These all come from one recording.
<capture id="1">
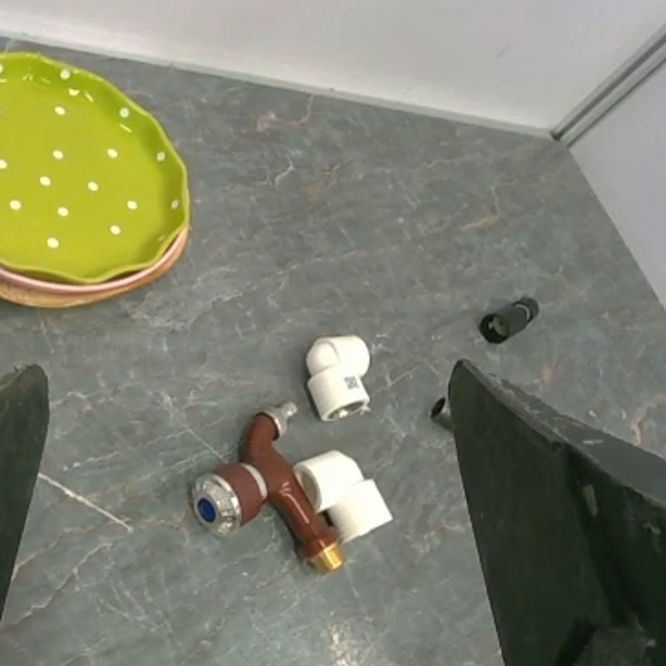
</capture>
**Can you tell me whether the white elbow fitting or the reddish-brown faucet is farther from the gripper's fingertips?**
The white elbow fitting

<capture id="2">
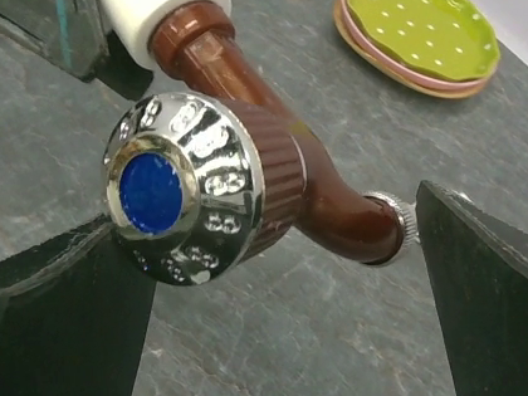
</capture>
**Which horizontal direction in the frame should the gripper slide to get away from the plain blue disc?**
Right

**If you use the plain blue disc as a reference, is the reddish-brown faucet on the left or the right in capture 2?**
Right

